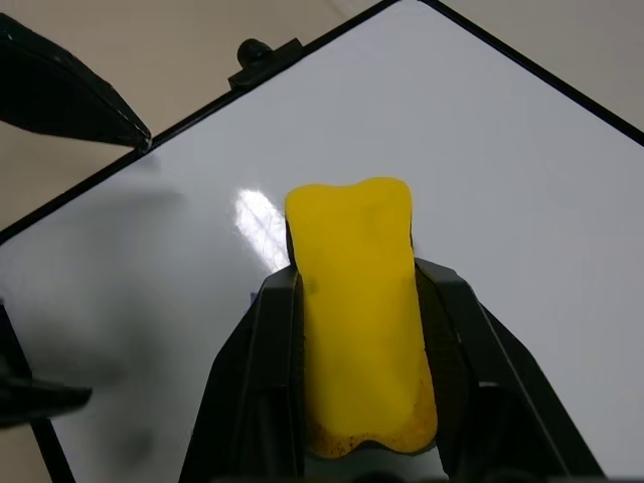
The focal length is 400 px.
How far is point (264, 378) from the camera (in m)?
0.062
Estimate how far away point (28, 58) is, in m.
0.098
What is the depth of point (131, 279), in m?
0.120
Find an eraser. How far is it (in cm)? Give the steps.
Pixel: (357, 303)
Endpoints: (348, 186), (374, 441)
Size in pixels = √((374 − 348)² + (441 − 186)²) = 256 px
Real size ≈ 6.2 cm
Distance from the camera = focal length × real size ÷ size in pixels = 400 × 6.2 ÷ 256 = 9.7 cm
